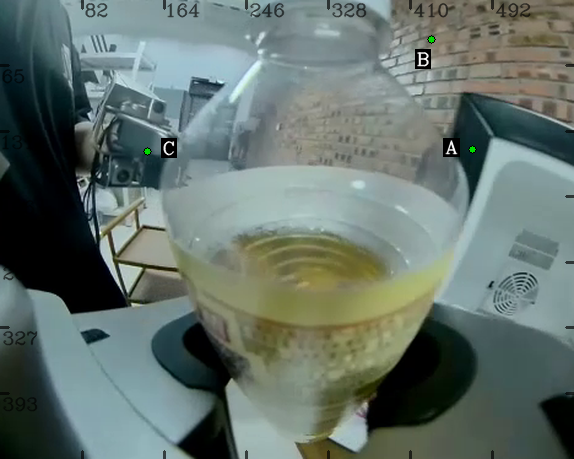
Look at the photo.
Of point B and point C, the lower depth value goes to point C.
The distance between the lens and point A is 6.0 cm.
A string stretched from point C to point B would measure 107.5 cm.
